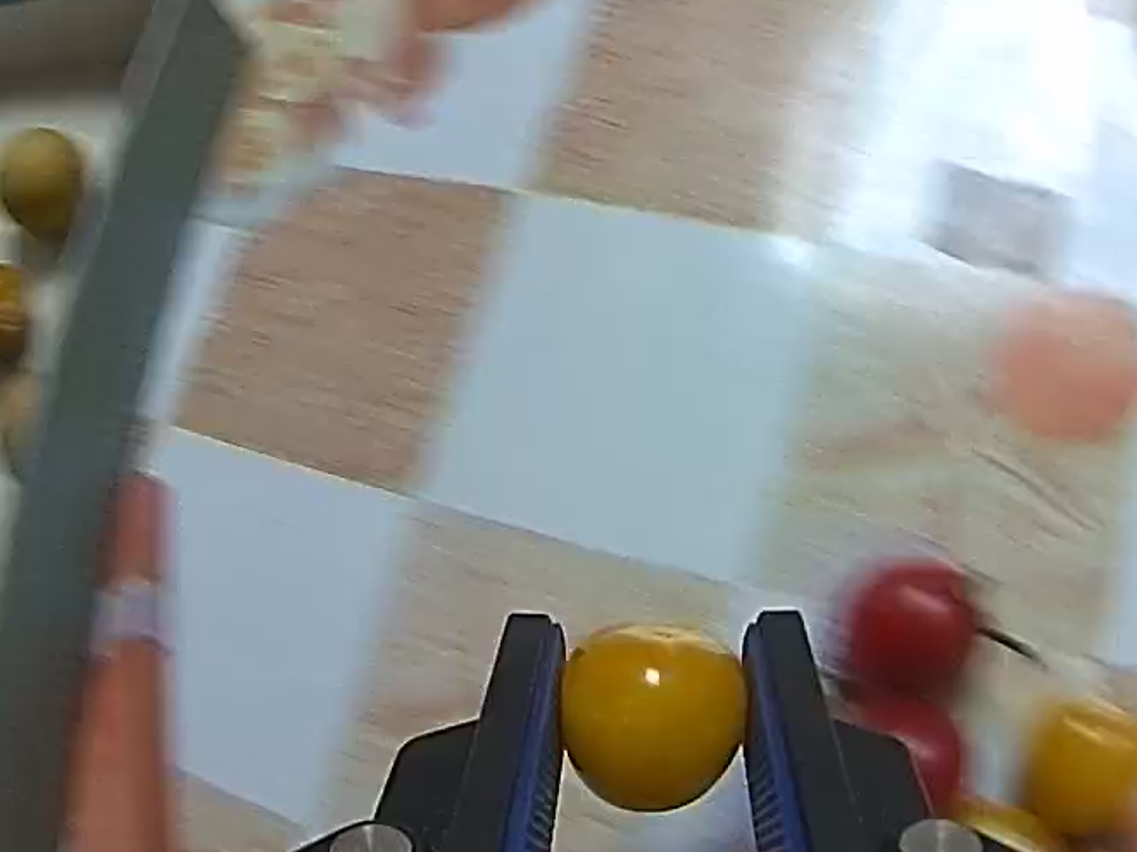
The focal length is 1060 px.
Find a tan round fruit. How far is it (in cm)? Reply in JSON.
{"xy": [35, 166], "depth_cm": 21.4}
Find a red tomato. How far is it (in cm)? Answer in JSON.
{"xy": [917, 618], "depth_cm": 15.5}
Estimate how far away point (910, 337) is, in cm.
19.0
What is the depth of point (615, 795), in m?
0.112
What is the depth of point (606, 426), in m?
0.195
